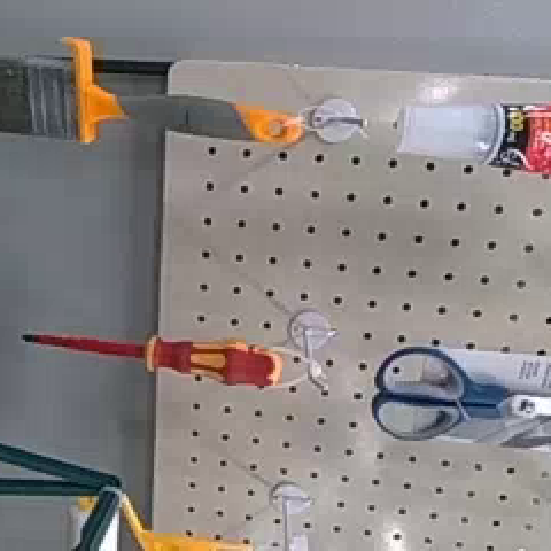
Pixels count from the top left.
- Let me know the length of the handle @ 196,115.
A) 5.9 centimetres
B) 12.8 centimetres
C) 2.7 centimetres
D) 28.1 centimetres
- B
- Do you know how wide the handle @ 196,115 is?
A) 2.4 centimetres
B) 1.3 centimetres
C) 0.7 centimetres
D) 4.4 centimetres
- A
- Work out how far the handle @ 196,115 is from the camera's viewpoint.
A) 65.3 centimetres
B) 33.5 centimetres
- B
